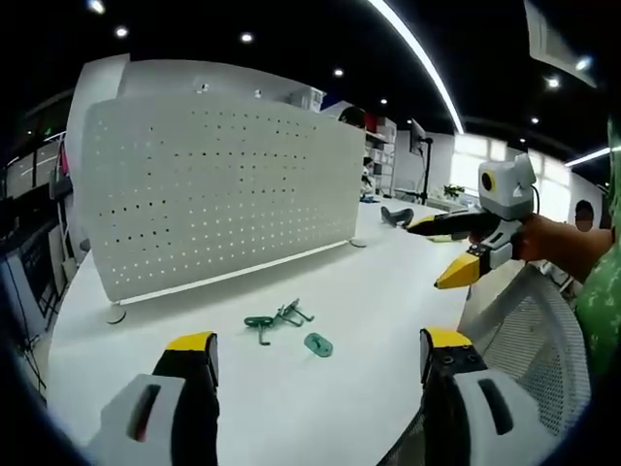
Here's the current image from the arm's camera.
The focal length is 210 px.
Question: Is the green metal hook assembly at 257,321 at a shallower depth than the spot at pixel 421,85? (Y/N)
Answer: Y

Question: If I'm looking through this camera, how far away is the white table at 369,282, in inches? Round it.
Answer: about 17 in

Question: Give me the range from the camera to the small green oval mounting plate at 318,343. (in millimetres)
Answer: about 263 mm

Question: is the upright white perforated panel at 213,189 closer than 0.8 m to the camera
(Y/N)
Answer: Y

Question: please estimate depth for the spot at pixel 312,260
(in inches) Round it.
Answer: about 21 in

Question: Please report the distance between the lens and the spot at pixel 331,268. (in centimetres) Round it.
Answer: about 50 cm

